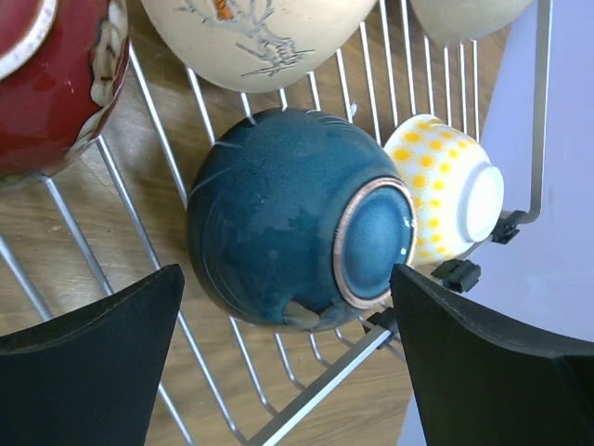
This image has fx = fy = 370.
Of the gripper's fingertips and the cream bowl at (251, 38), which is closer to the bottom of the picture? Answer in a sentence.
The gripper's fingertips are nearer the bottom of the picture than the cream bowl at (251, 38).
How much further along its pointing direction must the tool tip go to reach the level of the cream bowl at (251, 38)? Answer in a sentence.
For the fingertips to be even with the cream bowl at (251, 38), the arm must advance 0.063 m.
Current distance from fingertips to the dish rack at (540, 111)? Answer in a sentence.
Measured from the fingertips, the dish rack at (540, 111) is 0.284 m away.
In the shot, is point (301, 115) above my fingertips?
Yes.
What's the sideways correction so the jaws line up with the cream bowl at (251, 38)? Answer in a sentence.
For the fingers to line up with the cream bowl at (251, 38), the hand should shift 0.012 m to the left.
